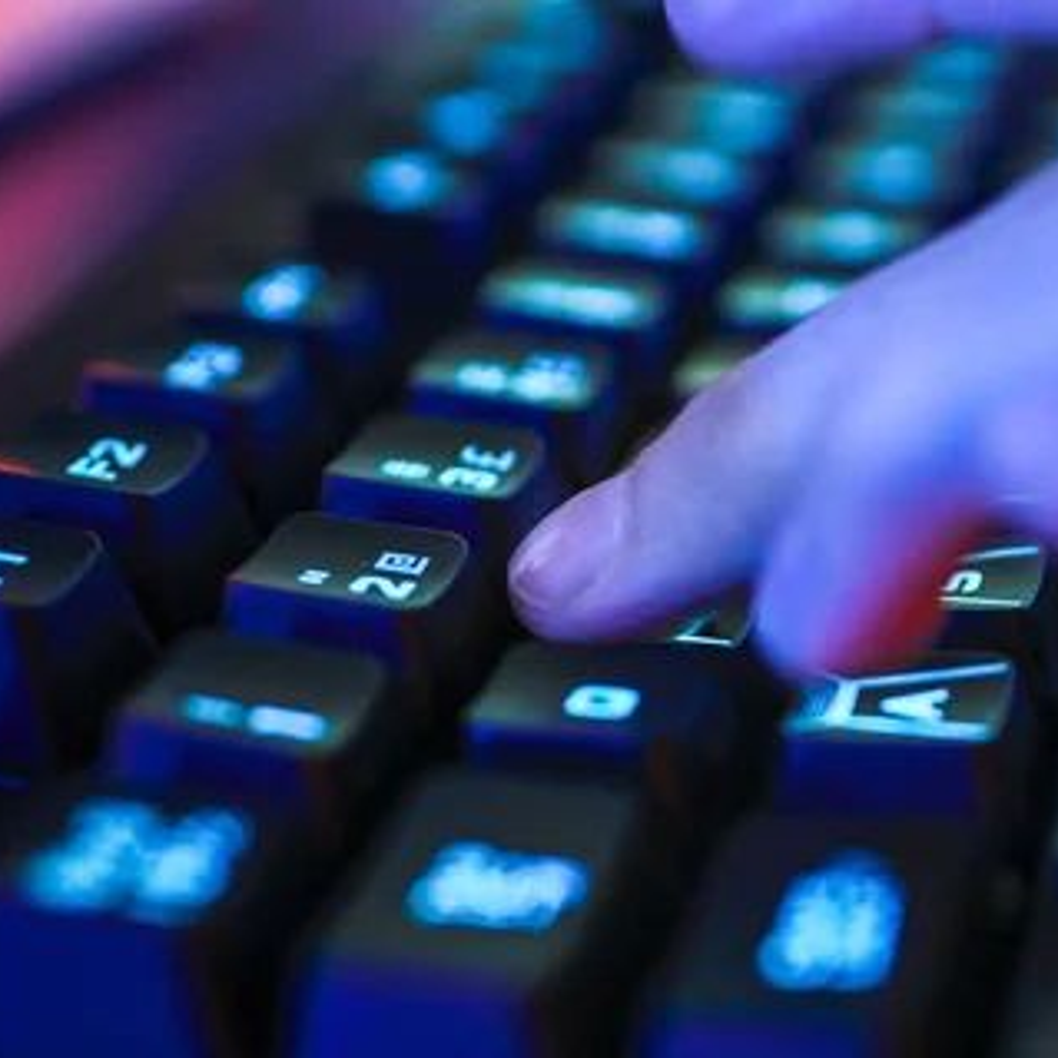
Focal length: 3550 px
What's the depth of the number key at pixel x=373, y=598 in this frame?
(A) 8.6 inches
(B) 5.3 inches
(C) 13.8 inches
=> A
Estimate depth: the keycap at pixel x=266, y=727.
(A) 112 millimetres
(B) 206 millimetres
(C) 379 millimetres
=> B
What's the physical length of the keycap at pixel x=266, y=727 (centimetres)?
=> 1.7 centimetres.
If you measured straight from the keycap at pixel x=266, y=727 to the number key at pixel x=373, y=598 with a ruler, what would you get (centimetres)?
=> 1.4 centimetres.
